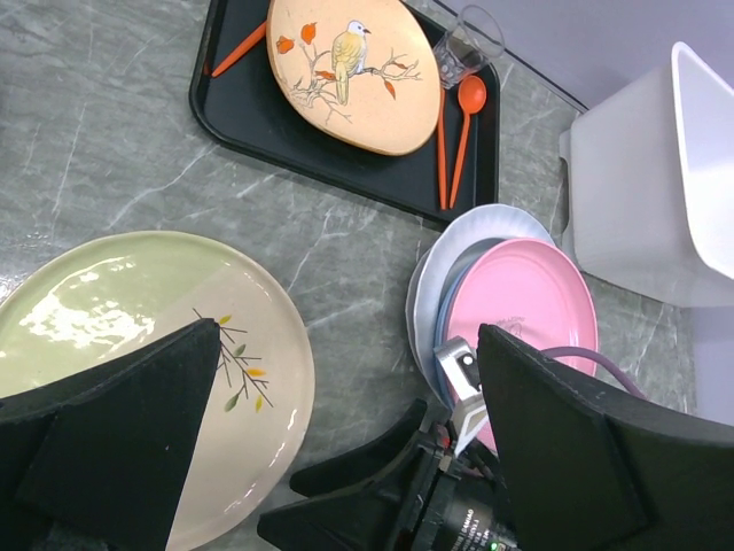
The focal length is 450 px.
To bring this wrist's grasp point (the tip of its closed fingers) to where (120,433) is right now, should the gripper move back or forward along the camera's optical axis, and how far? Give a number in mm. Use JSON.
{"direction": "back", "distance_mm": 59}

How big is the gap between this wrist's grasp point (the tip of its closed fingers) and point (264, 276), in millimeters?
206

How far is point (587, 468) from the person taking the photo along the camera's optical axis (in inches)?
2.95

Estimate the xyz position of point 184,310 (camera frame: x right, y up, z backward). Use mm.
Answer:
(-127, -22, -313)

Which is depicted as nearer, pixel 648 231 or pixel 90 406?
pixel 90 406

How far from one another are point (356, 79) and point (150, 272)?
28.6 centimetres

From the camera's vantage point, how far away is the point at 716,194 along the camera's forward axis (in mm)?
727

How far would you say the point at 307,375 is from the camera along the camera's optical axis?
0.35m

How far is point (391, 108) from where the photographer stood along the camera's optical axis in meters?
0.47

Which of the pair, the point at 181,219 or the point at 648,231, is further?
the point at 648,231

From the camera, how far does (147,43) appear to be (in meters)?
0.36

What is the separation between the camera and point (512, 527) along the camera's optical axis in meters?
0.27

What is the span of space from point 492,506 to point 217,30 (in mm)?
426

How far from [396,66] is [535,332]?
1.045 feet

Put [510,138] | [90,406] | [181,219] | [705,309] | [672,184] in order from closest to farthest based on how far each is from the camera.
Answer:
[90,406] → [181,219] → [672,184] → [510,138] → [705,309]

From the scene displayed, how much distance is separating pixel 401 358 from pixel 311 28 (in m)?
0.34

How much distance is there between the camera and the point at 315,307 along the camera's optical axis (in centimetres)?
40.0

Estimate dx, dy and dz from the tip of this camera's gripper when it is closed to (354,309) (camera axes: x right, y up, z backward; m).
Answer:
(-0.004, -0.011, -0.272)

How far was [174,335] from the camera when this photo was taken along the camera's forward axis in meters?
0.12

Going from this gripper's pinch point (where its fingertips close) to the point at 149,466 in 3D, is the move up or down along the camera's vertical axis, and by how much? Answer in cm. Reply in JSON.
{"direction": "down", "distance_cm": 2.6}

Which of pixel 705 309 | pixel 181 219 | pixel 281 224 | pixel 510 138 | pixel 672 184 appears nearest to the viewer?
pixel 181 219

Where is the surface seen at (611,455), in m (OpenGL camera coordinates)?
(0.037, -0.027, -0.067)

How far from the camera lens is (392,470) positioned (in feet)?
0.83

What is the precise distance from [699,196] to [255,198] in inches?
29.60

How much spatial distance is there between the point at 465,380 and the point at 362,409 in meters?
0.15

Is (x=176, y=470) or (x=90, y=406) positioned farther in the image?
(x=176, y=470)

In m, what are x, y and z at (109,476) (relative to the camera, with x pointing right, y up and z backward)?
(-0.050, -0.039, -0.087)
